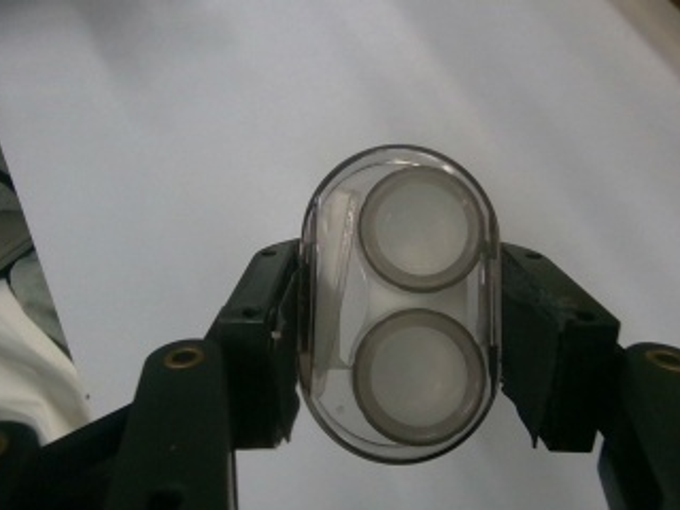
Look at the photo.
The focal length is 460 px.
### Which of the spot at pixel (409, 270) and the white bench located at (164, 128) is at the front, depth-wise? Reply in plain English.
It's the spot at pixel (409, 270).

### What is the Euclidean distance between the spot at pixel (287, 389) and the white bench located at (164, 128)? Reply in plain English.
About 23.0 centimeters.

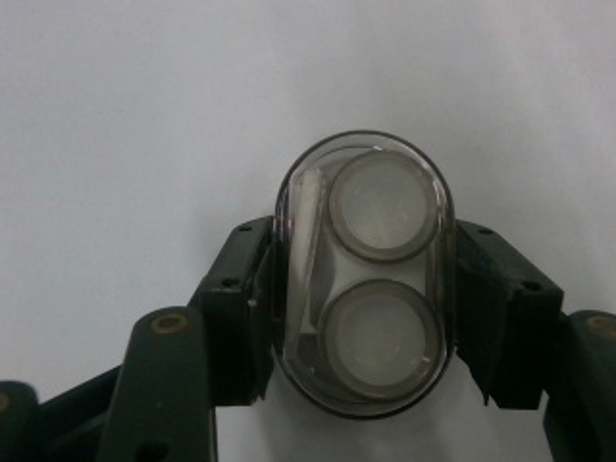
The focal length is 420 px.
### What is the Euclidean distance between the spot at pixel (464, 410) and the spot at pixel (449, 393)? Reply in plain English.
About 0.6 centimeters.

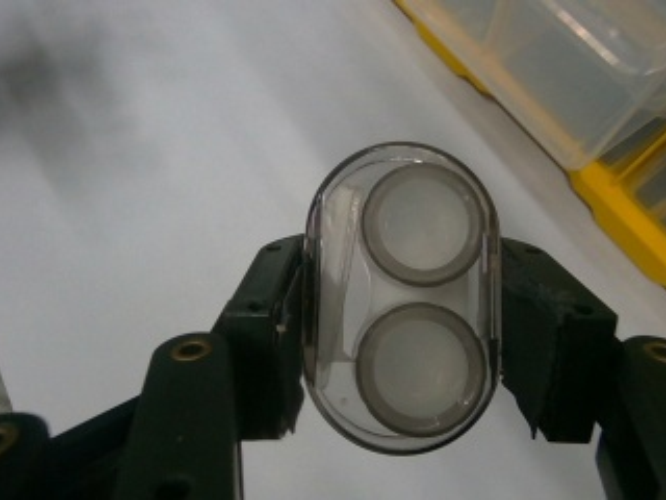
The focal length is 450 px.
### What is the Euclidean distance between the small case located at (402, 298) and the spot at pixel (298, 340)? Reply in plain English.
About 2.1 centimeters.

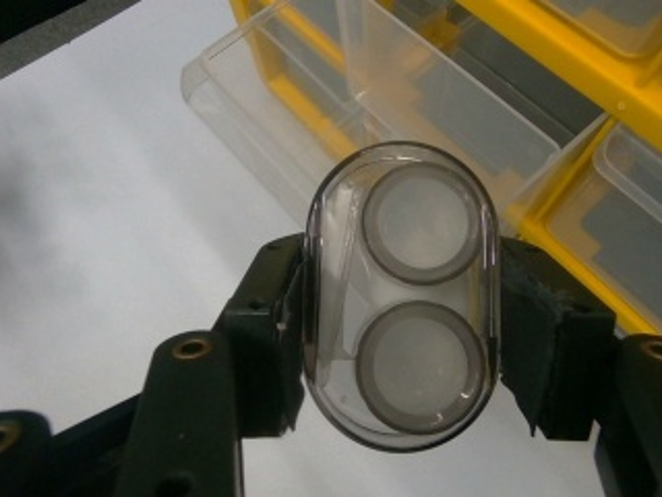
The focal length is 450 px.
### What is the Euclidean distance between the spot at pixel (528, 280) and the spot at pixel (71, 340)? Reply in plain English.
About 35.6 centimeters.

